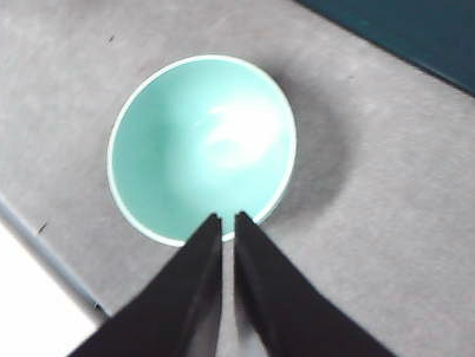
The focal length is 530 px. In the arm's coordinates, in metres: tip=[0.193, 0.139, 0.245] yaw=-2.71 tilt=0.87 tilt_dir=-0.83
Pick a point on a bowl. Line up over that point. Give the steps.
Bowl: at (203, 145)
Spot straight below the gripper: (352, 309)
Error right in the image ~ -0.092 m
Error up in the image ~ 0.108 m
Image right, in the arm's axes = (cos(yaw), sin(yaw)) = (cos(-2.71), sin(-2.71)) = (-0.908, -0.418)
Image up, in the arm's axes = (-sin(yaw), cos(yaw)) = (0.418, -0.908)
Move = error right * image right + error up * image up = -0.092 * (-0.908, -0.418) + 0.108 * (0.418, -0.908) = (0.129, -0.060) m
Goal = tip + move = (0.193, 0.139) + (0.129, -0.060) = (0.322, 0.079) m
Distance to move = sqrt(0.129**2 + (-0.060)**2) = 0.142 m
Lined up to begin with (within 0.02 m)? 0.142 >= 0.02, so no
